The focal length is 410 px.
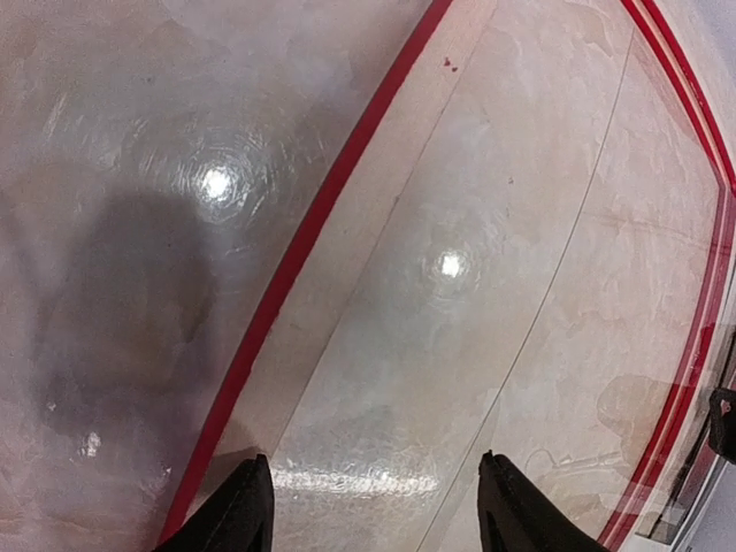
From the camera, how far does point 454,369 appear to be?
14.8 cm

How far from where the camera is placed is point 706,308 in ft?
0.877

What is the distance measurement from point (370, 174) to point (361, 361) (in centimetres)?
6.0

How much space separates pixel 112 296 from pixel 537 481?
0.209 meters

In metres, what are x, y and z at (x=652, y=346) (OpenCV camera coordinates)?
(0.192, 0.047, 0.227)

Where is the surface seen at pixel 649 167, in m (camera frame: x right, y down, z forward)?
(0.172, -0.067, 0.202)

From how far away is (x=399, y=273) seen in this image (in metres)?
0.132

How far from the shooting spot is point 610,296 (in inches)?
7.53

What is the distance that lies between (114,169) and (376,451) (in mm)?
124

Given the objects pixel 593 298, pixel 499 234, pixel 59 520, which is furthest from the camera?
pixel 593 298

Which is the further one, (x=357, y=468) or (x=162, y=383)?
(x=357, y=468)

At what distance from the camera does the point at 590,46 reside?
16.9cm

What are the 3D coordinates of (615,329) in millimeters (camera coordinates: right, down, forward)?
(138, 29, 198)

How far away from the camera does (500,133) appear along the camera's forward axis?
0.145m

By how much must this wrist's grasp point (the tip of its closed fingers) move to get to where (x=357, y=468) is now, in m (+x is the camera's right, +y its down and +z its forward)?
(-0.006, 0.018, 0.040)

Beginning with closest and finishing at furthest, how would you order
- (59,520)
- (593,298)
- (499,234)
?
(59,520) < (499,234) < (593,298)

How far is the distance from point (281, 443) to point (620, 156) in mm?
213

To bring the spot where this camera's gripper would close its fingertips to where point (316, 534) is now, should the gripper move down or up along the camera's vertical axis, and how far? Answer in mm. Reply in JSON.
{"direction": "down", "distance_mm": 45}

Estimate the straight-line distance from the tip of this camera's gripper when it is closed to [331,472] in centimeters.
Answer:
4.2

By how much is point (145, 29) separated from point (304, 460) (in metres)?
0.143

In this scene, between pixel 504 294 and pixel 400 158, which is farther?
pixel 504 294

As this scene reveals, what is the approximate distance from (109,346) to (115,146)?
5.5 centimetres

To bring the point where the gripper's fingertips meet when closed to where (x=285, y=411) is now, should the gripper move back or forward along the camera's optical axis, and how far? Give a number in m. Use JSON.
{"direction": "forward", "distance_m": 0.026}

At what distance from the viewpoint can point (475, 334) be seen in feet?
0.493

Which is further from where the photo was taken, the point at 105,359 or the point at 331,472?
the point at 331,472

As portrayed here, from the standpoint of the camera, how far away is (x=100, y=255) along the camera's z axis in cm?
9.3

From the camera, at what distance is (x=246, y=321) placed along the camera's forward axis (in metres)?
0.112
